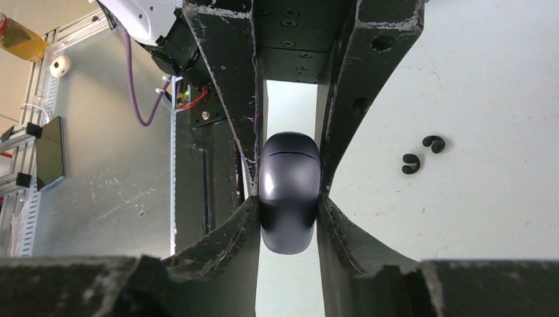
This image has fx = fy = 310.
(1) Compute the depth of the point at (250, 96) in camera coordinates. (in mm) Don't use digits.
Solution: One hundred twenty-six millimetres
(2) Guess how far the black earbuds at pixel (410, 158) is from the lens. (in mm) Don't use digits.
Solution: Three hundred ninety-five millimetres
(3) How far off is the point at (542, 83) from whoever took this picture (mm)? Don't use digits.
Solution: Three hundred seventy-one millimetres
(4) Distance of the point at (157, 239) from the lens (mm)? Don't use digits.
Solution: Five hundred twelve millimetres
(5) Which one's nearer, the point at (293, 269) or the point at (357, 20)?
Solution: The point at (357, 20)
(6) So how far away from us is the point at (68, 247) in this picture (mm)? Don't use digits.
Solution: Five hundred eighty-four millimetres
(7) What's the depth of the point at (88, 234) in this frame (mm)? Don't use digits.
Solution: Five hundred seventy-six millimetres
